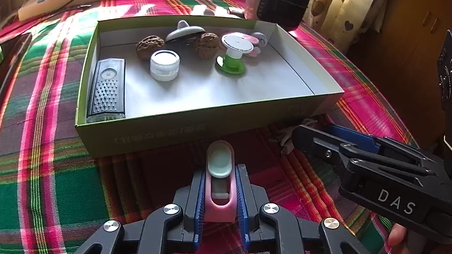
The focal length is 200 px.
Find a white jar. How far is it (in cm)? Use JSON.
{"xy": [164, 65], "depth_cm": 16.4}
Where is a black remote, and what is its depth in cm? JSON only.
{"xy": [106, 91], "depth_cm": 12.1}
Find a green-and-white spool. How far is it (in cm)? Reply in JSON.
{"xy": [234, 53], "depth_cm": 19.3}
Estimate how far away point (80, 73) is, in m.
0.159
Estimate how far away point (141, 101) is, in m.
0.154
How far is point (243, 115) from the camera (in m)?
0.138
